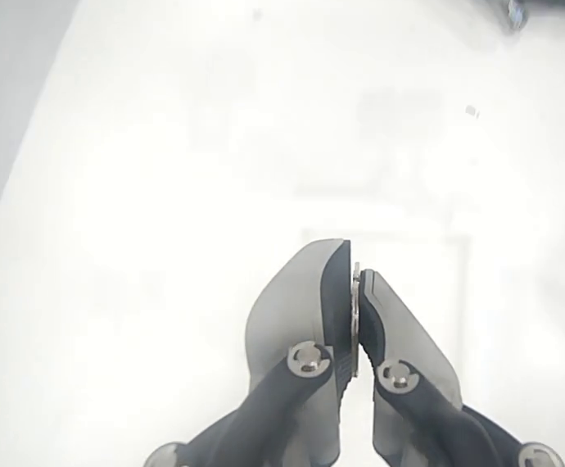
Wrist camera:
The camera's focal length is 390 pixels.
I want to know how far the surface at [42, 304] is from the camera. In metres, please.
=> 0.366
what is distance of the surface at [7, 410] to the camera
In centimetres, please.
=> 35.6
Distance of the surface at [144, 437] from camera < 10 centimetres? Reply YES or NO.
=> NO
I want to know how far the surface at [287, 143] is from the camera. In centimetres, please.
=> 33.7
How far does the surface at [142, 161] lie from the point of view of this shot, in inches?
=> 14.5
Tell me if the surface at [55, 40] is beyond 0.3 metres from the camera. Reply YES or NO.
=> YES
